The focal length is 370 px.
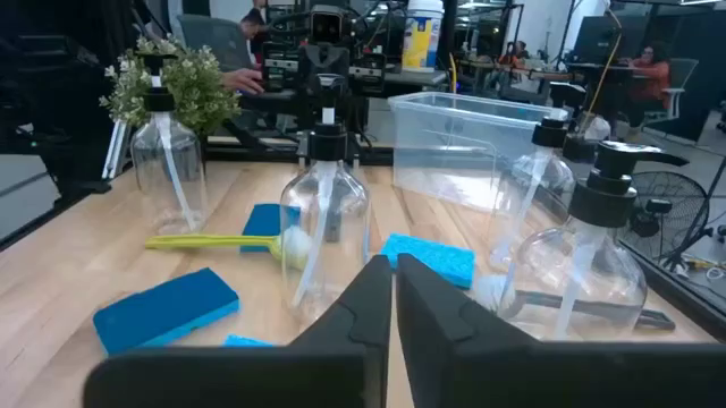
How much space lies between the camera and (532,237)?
0.24 metres

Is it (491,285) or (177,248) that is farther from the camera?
(177,248)

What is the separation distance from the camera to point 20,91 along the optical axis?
0.67m

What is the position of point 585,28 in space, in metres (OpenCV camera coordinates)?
(2.749, -2.157, 4.420)

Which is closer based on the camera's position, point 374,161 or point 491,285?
point 491,285

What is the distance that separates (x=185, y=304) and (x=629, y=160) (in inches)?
13.40

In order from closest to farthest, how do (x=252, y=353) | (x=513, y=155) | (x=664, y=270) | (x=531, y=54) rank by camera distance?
1. (x=252, y=353)
2. (x=664, y=270)
3. (x=513, y=155)
4. (x=531, y=54)

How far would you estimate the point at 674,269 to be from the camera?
2030 millimetres

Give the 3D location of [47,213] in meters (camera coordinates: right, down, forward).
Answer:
(-0.418, 0.010, 0.485)

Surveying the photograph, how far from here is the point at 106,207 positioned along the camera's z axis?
51.2 centimetres

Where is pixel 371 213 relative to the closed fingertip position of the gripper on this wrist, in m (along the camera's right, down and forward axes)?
(0.006, -0.007, 0.436)

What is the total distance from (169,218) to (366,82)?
0.34 meters

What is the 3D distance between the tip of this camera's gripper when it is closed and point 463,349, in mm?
52

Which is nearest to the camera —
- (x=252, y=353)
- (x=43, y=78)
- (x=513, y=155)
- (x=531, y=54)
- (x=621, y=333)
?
(x=252, y=353)

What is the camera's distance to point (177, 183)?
1.421 ft

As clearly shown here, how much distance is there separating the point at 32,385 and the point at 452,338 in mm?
329

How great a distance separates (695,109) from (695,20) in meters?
1.06

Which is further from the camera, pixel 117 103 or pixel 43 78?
pixel 43 78

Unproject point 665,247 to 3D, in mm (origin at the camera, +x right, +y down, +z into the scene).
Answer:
(1544, 210, 1837)

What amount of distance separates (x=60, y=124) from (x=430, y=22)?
3.250 ft

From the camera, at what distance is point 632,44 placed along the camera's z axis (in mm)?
4322

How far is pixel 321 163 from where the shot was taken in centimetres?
28.0

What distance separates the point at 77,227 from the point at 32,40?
445mm

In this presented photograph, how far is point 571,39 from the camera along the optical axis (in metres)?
4.75

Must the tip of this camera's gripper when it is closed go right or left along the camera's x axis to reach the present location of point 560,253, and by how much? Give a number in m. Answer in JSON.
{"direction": "right", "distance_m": 0.107}

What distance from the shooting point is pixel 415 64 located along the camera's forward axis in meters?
1.17

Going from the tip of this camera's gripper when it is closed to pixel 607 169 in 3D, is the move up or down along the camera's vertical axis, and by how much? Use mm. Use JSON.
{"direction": "up", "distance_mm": 38}
